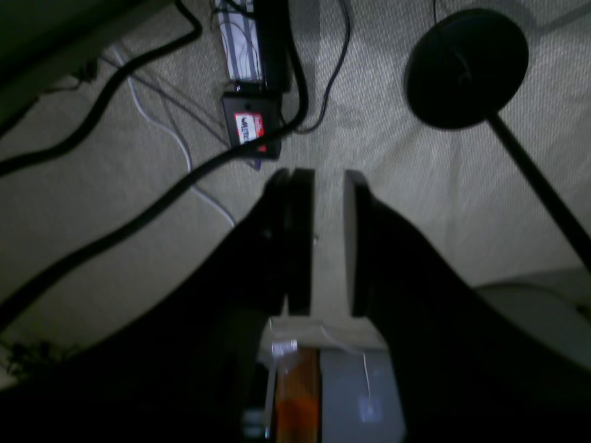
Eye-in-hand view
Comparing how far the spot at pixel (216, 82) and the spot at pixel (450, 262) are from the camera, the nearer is the spot at pixel (216, 82).
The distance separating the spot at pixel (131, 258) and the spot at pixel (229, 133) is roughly 65.5 cm.
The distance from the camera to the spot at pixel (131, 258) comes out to 108.8 cm.
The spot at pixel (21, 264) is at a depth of 114.1 cm.
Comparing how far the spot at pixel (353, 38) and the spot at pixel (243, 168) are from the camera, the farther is the spot at pixel (243, 168).
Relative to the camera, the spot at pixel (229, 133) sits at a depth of 63.5 cm.
